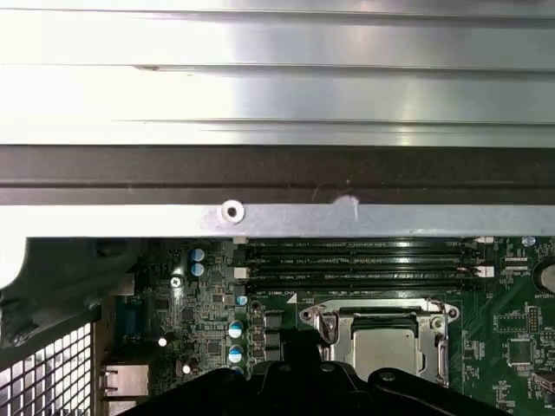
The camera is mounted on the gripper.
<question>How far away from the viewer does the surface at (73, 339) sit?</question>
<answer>15.9 centimeters</answer>
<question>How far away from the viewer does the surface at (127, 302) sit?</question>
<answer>20.7 centimeters</answer>
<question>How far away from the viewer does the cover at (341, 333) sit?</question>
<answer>21.0 centimeters</answer>
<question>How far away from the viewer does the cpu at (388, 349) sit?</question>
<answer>20.9 centimeters</answer>
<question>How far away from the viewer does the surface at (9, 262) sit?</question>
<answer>6.9 centimeters</answer>
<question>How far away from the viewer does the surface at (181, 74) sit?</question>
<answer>23.9 centimeters</answer>
